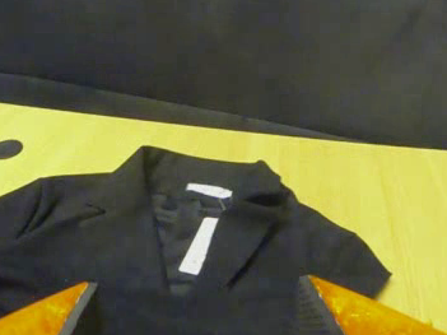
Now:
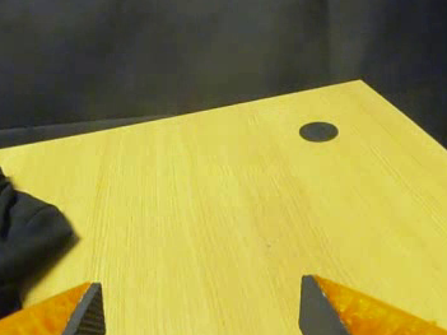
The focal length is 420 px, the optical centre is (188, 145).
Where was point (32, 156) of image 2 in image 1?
[299, 157]
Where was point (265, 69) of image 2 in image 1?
out of view
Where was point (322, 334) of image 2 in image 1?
on the gripper
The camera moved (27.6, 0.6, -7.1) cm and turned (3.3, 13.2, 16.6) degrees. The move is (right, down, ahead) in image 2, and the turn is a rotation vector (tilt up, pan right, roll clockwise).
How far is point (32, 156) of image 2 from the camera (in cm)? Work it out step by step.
Match in image 1: (299, 157)
Lens distortion: too large to triangulate
Depth ~ 64.3 cm
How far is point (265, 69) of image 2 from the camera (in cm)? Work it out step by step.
Match in image 1: out of view, so can't triangulate
Depth ~ 72.4 cm
